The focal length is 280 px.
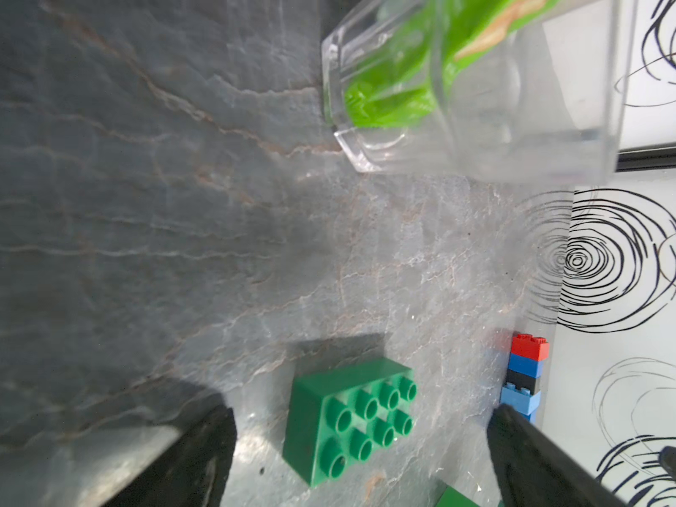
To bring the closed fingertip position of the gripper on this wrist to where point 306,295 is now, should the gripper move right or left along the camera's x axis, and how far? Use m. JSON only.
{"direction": "left", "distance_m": 0.020}

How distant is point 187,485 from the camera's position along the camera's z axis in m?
0.07

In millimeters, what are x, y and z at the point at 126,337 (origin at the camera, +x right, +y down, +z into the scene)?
(-55, 21, 79)

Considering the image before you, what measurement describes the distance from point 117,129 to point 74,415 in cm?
6.6

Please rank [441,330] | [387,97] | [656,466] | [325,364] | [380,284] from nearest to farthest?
[387,97], [325,364], [380,284], [441,330], [656,466]

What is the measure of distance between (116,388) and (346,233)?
0.09 metres

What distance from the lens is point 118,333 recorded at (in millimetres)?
78

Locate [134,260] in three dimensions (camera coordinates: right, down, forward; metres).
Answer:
(-0.053, 0.002, 0.079)

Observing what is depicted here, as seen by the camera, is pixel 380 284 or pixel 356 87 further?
pixel 380 284

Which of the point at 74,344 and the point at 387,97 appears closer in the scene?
the point at 74,344

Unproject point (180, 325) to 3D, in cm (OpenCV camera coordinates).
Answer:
(-4.6, 2.0, 8.8)

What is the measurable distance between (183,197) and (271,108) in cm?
4.2

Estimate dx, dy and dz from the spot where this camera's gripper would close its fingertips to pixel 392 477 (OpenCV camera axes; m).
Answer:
(0.028, 0.081, 0.081)

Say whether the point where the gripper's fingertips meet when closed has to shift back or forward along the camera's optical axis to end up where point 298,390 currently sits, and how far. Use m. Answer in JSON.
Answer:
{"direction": "forward", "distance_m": 0.020}

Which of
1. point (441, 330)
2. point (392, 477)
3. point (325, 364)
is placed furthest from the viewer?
point (441, 330)

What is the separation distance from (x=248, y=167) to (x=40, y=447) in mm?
83

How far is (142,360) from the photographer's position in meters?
0.08

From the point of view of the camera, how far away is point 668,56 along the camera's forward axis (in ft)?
1.22

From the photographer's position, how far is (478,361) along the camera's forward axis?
0.27m

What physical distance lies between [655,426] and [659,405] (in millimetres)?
37

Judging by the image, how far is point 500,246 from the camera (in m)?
0.28

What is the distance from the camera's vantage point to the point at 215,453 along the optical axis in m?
0.09

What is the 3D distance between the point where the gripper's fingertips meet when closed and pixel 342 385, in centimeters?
2.2

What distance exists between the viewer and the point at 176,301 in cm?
8.7

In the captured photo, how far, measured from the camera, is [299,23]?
0.346ft

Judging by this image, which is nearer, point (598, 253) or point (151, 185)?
point (151, 185)

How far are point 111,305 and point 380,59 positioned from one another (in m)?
0.11
